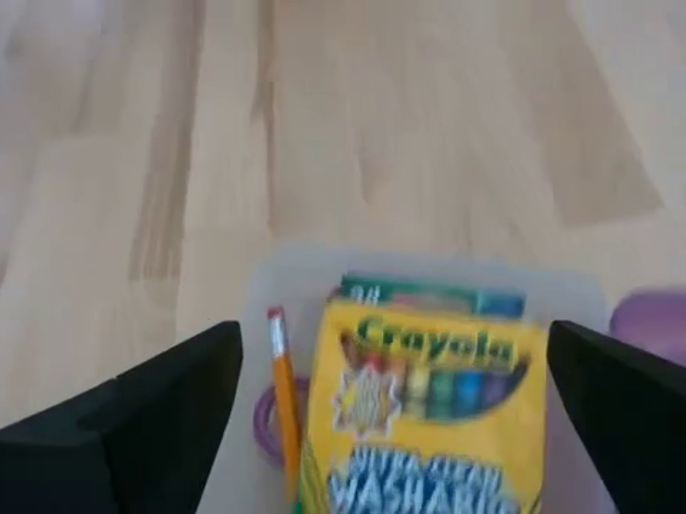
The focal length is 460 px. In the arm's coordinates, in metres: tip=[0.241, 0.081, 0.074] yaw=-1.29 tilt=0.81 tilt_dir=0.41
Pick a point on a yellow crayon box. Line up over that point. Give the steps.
Yellow crayon box: pixel (428, 414)
Going straight down, the gripper lands at: (401, 375)
Offset right in the image ~ 0.007 m
Offset up in the image ~ -0.012 m
Image right, in the arm's axes = (cos(yaw), sin(yaw)) = (cos(-1.29), sin(-1.29)) = (0.277, -0.961)
Image up, in the arm's axes = (-sin(yaw), cos(yaw)) = (0.961, 0.277)
Move = offset right * image right + offset up * image up = 0.007 * (0.277, -0.961) + (-0.012) * (0.961, 0.277) = (-0.010, -0.010) m
Goal = tip + move = (0.241, 0.081) + (-0.010, -0.010) = (0.231, 0.071) m
Distance to move = sqrt((-0.010)**2 + (-0.010)**2) = 0.014 m
Lined up before the move (within 0.02 m)? 0.014 < 0.02, so yes
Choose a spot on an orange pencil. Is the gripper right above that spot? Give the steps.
Orange pencil: pixel (283, 393)
Going straight down, the gripper lands at: (401, 375)
Offset right in the image ~ -0.044 m
Offset up in the image ~ -0.002 m
Image right, in the arm's axes = (cos(yaw), sin(yaw)) = (cos(-1.29), sin(-1.29)) = (0.277, -0.961)
Image up, in the arm's axes = (-sin(yaw), cos(yaw)) = (0.961, 0.277)
Move = offset right * image right + offset up * image up = -0.044 * (0.277, -0.961) + (-0.002) * (0.961, 0.277) = (-0.014, 0.042) m
Goal = tip + move = (0.241, 0.081) + (-0.014, 0.042) = (0.227, 0.123) m
Distance to move = sqrt((-0.014)**2 + 0.042**2) = 0.044 m
Lined up (within 0.02 m)? 0.044 >= 0.02, so no
